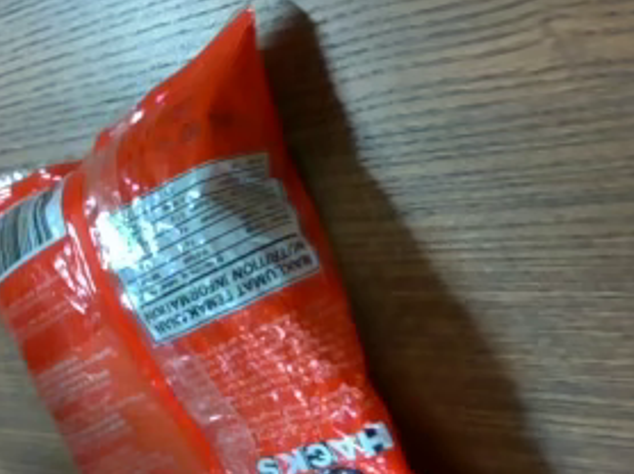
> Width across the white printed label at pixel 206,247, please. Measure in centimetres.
4.1
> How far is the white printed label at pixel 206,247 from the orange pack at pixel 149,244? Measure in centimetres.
1.4
